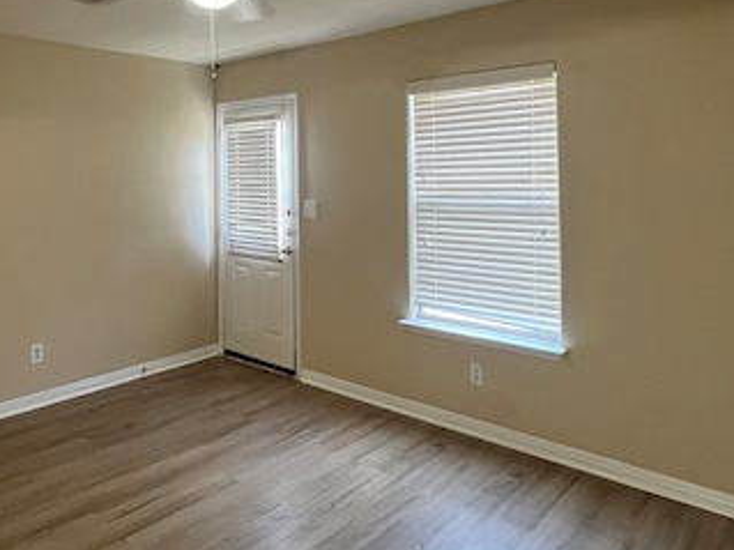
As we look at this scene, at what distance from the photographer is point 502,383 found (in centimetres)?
372

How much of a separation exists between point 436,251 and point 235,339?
2.12m

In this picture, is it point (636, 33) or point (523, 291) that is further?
point (523, 291)

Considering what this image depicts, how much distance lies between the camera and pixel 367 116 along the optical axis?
156 inches

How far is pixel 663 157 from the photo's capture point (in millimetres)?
3036

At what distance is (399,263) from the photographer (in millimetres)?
4042

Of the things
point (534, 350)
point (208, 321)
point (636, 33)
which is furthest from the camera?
point (208, 321)

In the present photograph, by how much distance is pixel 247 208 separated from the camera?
4.85 metres

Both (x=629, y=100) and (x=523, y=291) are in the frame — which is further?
(x=523, y=291)

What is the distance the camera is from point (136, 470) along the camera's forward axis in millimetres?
3206

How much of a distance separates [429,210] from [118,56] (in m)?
2.65

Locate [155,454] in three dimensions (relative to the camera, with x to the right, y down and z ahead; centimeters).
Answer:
(-124, 100, 339)

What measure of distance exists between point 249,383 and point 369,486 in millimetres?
1655

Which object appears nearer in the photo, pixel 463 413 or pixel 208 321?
pixel 463 413

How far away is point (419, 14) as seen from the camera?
3490 millimetres

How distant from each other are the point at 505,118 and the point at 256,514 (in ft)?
8.22

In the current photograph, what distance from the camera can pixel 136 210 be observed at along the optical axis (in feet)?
14.5

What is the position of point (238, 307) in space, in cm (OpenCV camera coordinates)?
(-115, 25, 504)

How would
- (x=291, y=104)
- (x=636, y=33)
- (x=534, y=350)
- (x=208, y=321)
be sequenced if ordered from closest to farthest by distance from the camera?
(x=636, y=33) < (x=534, y=350) < (x=291, y=104) < (x=208, y=321)

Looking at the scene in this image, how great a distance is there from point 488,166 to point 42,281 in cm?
313

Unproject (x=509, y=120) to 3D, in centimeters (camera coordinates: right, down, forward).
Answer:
(81, -93, 346)

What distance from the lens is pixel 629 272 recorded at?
323 cm

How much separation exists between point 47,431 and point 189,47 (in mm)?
2831
